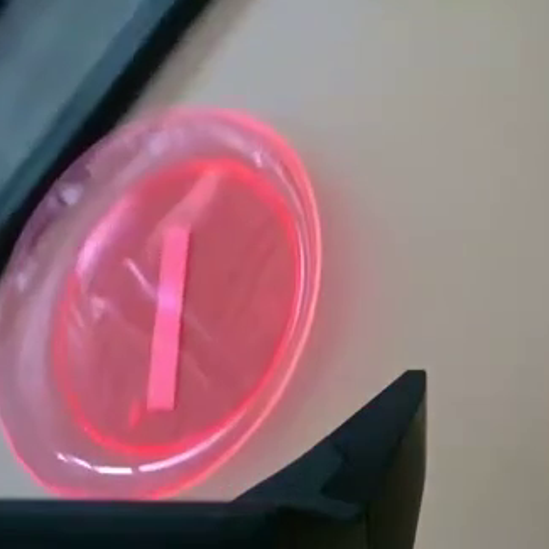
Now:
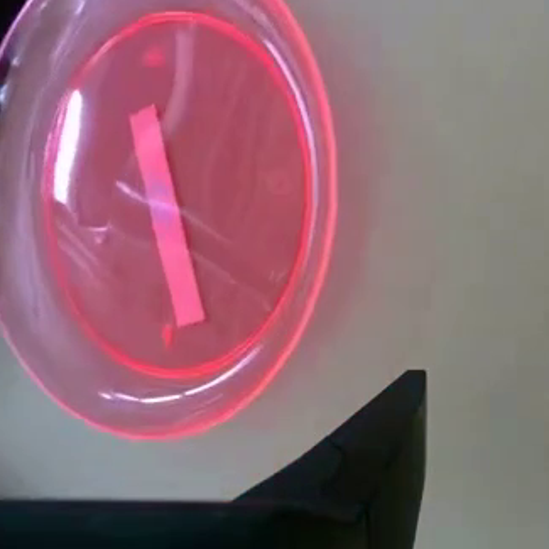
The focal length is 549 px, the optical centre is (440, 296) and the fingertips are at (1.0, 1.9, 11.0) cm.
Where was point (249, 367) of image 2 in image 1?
[203, 453]
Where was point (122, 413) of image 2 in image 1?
[73, 476]
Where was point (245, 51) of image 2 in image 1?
[264, 195]
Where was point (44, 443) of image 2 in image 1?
out of view
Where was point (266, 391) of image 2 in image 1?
[215, 474]
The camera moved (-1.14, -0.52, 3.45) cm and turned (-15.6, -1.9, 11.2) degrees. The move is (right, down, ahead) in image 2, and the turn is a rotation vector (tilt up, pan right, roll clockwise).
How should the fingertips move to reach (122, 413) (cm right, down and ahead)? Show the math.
Same point in image 1: (73, 476)
Lens distortion: small, but the point shifts too little to triangulate reliably
Estimated depth ≈ 17.8 cm
Right of the camera = (x - centre x) · depth / focal length = (122 - 440) · 17.8 / 549 = -10.3 cm
Down from the camera = (y - centre y) · depth / focal length = (413 - 296) · 17.8 / 549 = 3.8 cm
Offset = (right, down, depth) - fingertips = (-10.3, 3.8, 17.8) - (1.0, 1.9, 11.0) = (-11.3, 1.9, 6.8) cm
Would the fingertips close on that exact spot? no
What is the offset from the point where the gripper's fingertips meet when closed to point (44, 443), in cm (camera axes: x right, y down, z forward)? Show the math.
Same point in image 1: out of view, so can't triangulate
Estimated depth ≈ 19.2 cm
Right of the camera ≈ -14.0 cm
Down from the camera ≈ 5.2 cm
Offset = (right, down, depth) - fingertips = (-14.0, 5.2, 19.2) - (1.0, 1.9, 11.0) = (-15.0, 3.3, 8.2) cm
Would the fingertips close on that exact spot? no
